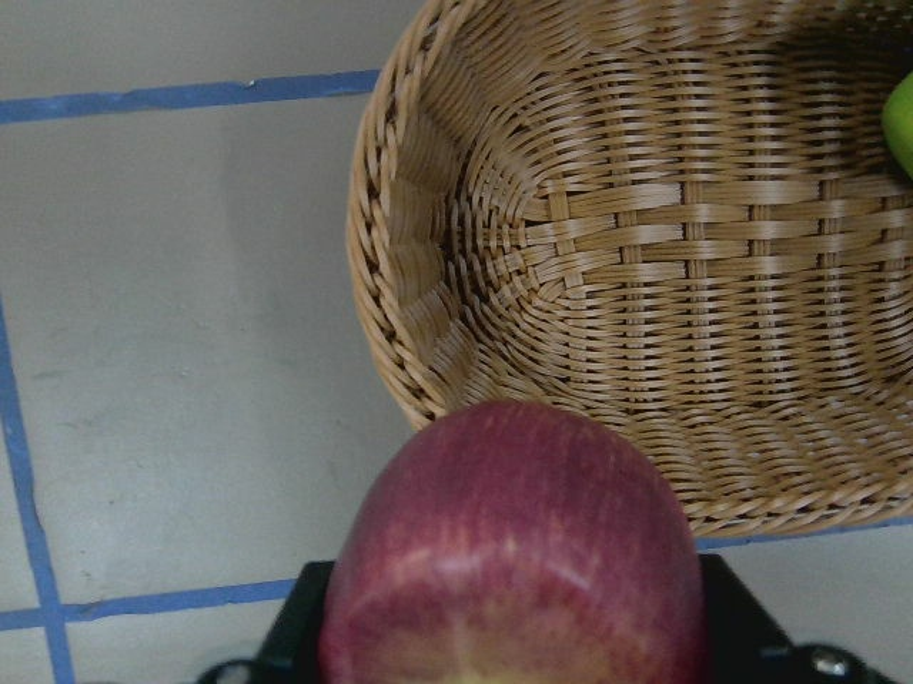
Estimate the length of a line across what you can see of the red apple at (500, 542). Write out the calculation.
Real size: about 6.7 cm
Edges: (345, 542), (692, 542)
Apparent size = 692 - 345 = 347 px
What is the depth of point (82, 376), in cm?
30.9
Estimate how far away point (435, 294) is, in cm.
28.9
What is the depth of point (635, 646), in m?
0.107
